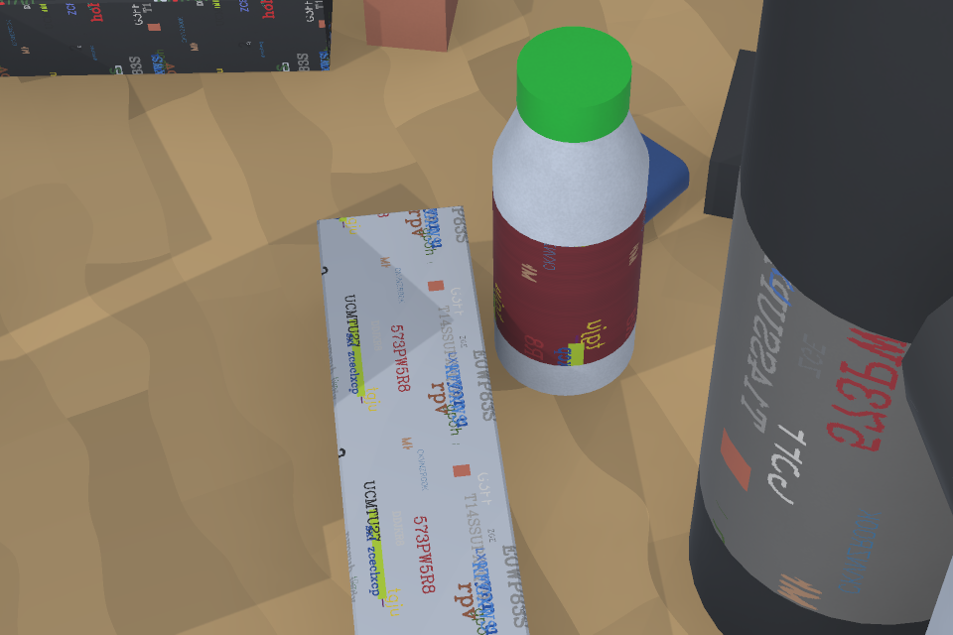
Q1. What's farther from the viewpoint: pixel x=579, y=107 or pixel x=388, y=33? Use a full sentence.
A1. Of pixel x=579, y=107 and pixel x=388, y=33, the one farther from the camera is pixel x=388, y=33.

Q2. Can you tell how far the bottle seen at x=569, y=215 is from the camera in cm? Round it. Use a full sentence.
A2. Seen from the camera, the bottle seen at x=569, y=215 lies at a depth of 52 centimetres.

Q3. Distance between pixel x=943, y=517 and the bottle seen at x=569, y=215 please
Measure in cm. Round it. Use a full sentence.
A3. The direct distance between pixel x=943, y=517 and the bottle seen at x=569, y=215 works out to 13 centimetres.

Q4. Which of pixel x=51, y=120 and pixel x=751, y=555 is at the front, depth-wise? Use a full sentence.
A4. When pixel x=51, y=120 and pixel x=751, y=555 are compared by distance to the camera, the closer is pixel x=751, y=555.

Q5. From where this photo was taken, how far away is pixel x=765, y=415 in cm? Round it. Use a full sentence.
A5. Pixel x=765, y=415 is at a depth of 45 centimetres.

